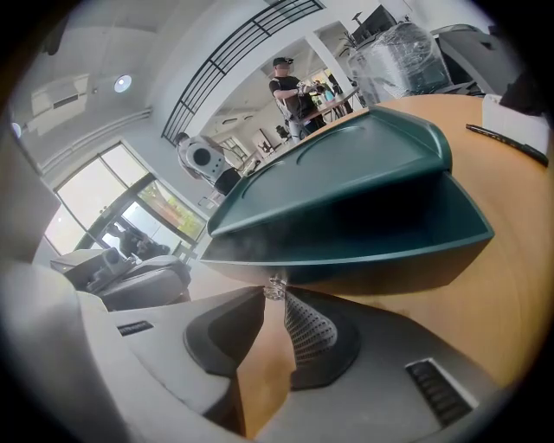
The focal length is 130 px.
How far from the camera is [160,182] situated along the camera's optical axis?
3696 millimetres

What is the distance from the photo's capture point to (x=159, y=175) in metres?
3.522

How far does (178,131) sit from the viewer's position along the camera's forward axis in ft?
11.921

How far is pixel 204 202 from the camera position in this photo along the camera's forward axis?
459.3 cm

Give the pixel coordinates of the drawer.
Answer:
(394,235)

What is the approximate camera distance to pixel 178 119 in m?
3.305

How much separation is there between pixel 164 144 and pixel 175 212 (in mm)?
2749

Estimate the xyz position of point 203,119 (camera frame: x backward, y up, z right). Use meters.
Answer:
(-3.355, 3.285, -2.433)

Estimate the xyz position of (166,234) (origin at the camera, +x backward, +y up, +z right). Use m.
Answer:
(-3.597, -0.521, -3.718)

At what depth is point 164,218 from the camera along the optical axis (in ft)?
11.958

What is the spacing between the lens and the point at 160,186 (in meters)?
3.697

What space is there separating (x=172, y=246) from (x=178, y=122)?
439.8cm

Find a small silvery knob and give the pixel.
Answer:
(273, 286)

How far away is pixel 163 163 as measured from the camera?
3.644m
